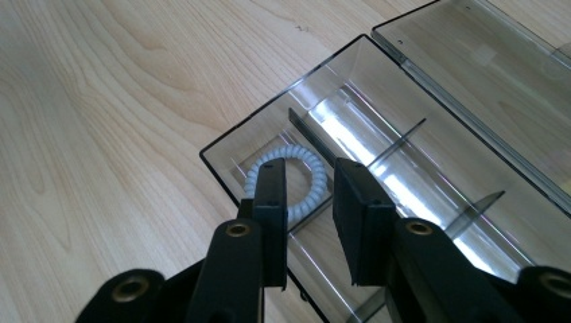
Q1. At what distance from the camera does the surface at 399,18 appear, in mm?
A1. 225 millimetres

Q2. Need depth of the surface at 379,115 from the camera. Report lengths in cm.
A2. 20.9 centimetres

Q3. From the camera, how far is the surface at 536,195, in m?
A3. 0.181 metres

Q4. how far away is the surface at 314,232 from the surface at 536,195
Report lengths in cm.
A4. 14.0 centimetres

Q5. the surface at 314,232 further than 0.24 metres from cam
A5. no

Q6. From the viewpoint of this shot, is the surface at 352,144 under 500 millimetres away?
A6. yes

